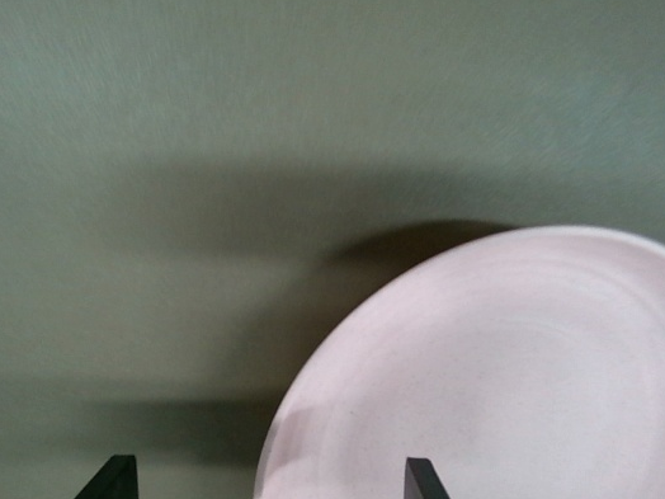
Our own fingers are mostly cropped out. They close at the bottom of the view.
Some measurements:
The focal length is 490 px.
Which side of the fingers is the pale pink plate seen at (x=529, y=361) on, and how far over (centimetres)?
10.3cm right
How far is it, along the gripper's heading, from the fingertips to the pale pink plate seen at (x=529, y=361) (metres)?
0.037m
